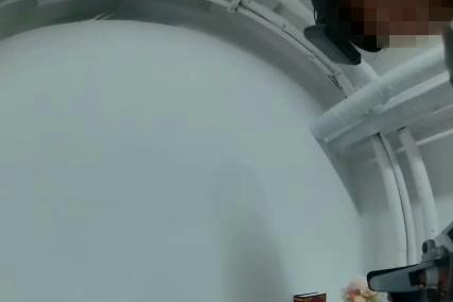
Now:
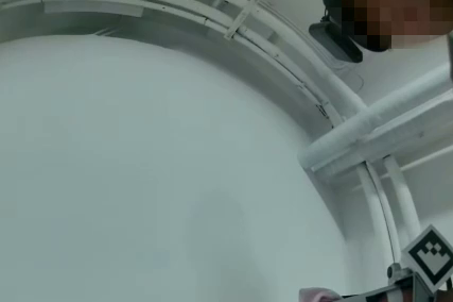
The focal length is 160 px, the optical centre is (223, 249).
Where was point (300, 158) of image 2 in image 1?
[313, 129]
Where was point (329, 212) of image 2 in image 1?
[343, 184]
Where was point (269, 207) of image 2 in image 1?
[279, 175]
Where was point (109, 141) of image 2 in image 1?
[119, 117]
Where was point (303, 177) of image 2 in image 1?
[316, 147]
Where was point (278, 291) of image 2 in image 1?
[287, 258]
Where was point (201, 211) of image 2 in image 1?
[209, 176]
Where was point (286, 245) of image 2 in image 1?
[297, 213]
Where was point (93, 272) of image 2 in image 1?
[109, 234]
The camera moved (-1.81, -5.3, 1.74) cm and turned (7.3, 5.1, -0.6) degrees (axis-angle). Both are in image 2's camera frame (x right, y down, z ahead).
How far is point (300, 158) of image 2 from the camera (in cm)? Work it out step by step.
Same point in image 1: (313, 129)
Lens distortion: too large to triangulate
Estimated depth: about 98.4 cm
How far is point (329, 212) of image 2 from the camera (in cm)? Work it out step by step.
Same point in image 1: (343, 184)
Lens distortion: too large to triangulate
Estimated depth: about 108.1 cm
